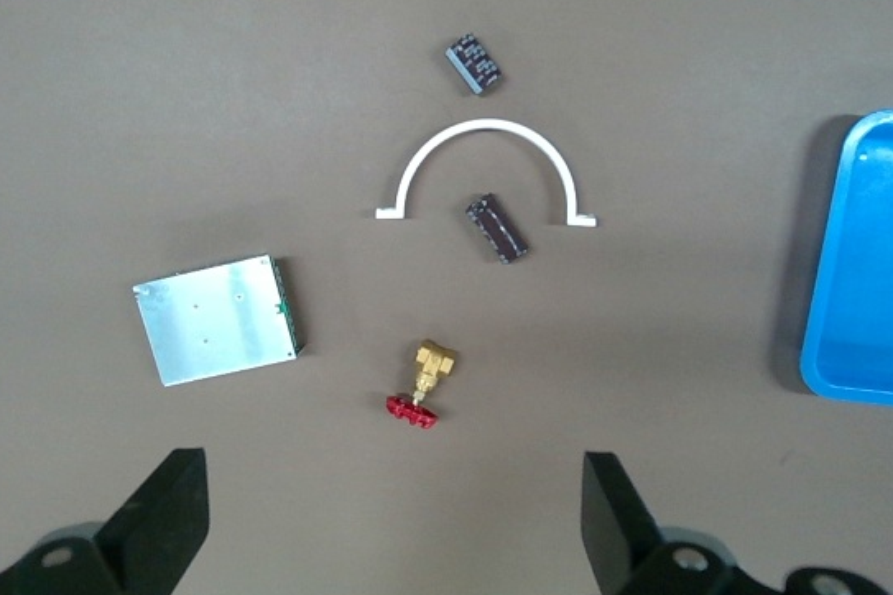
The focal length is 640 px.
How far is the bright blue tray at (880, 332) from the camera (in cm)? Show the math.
Real size: about 26.0 cm
Edge pixels: (878, 114), (878, 401)
Size in the image = 401 - 114 = 287 px
Depth = focal length * real size / size in the image = 640 * 26.0 / 287 = 58.0 cm
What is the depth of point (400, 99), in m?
0.581
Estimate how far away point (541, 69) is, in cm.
57.5
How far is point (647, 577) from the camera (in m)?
0.100
